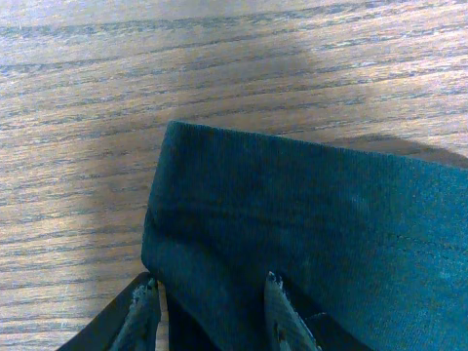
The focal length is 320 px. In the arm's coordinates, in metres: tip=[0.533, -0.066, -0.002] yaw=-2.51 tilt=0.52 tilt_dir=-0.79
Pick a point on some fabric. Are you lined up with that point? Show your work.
Fabric: at (386, 230)
Going straight down, the gripper lands at: (208, 287)
Gap right in the picture ~ 0.053 m
Gap up in the picture ~ 0.018 m
Picture right, in the arm's axes = (cos(yaw), sin(yaw)) = (cos(-2.51), sin(-2.51)) = (-0.807, -0.590)
Picture up, in the arm's axes = (-sin(yaw), cos(yaw)) = (0.590, -0.807)
Move = gap right * picture right + gap up * picture up = 0.053 * (-0.807, -0.590) + 0.018 * (0.590, -0.807) = (-0.032, -0.046) m
Target = tip + move = (0.533, -0.066) + (-0.032, -0.046) = (0.501, -0.112) m
Length of the move = sqrt((-0.032)**2 + (-0.046)**2) = 0.056 m
Lined up (within 0.02 m)? 0.056 >= 0.02, so no
